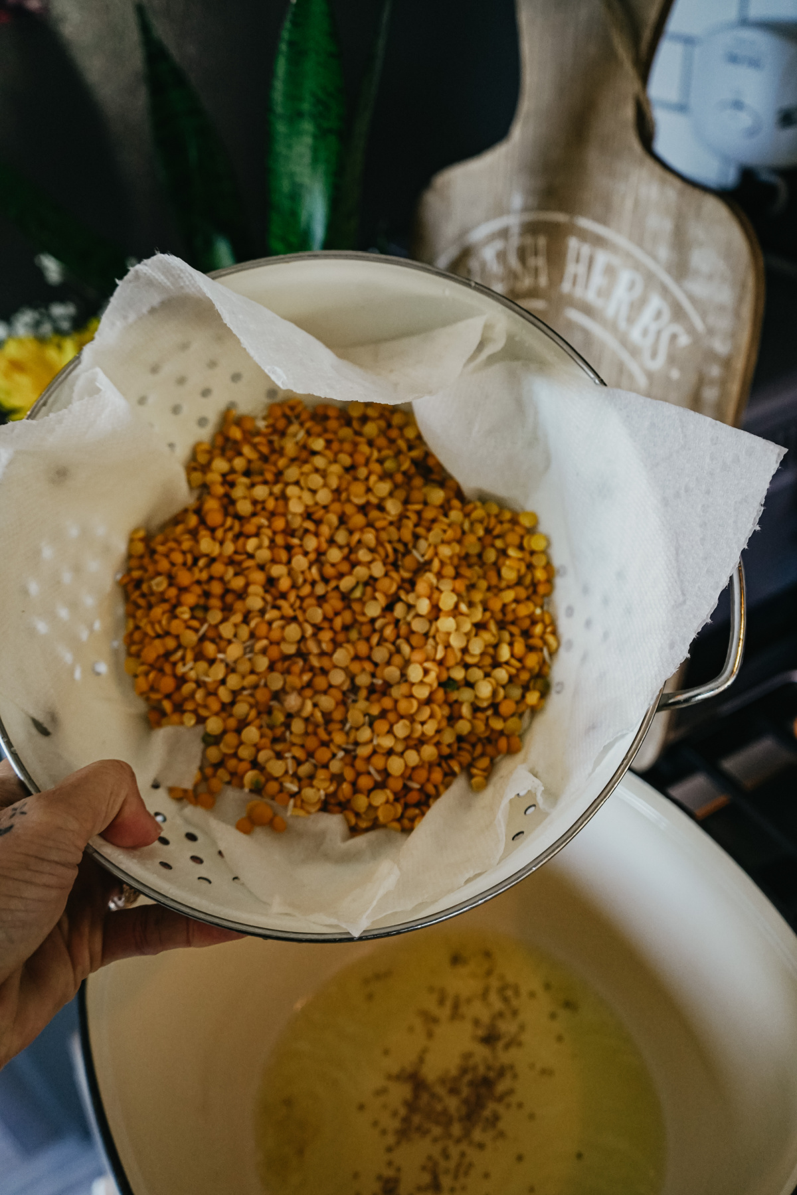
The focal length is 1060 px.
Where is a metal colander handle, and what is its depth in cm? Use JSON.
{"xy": [730, 657], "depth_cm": 38.0}
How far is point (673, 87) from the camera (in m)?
0.563
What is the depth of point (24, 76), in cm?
49.9
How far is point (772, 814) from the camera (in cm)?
53.5
